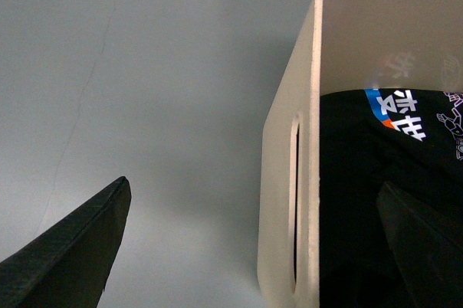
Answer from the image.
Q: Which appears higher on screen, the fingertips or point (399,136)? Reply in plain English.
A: Point (399,136) is higher in the frame.
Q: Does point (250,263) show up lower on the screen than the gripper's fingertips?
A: Yes.
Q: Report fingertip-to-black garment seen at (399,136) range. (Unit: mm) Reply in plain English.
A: Distance from the claw tips to the black garment seen at (399,136) is estimated at 240 millimeters.
